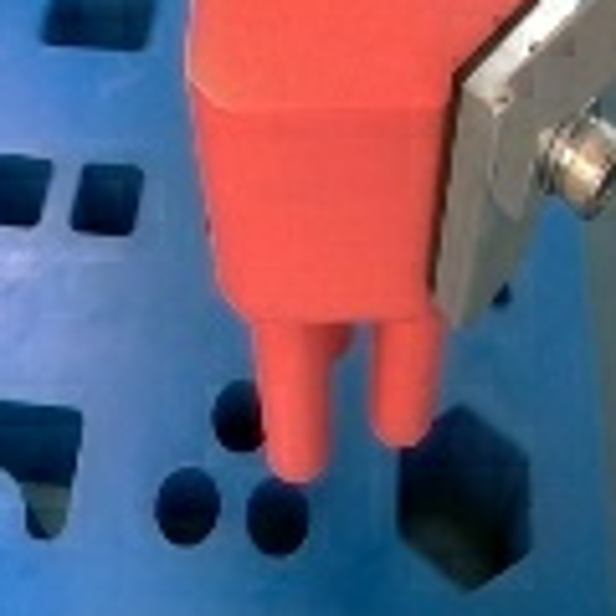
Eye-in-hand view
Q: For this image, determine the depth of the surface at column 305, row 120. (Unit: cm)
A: 11.2 cm
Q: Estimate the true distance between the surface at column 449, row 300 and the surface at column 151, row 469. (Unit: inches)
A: 5.2 in
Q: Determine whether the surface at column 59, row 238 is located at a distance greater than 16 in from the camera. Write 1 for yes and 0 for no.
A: 0
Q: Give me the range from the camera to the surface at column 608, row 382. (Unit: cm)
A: 30.6 cm
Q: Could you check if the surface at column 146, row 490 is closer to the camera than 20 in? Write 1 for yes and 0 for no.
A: 1
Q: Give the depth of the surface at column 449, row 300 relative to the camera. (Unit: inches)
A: 5.2 in
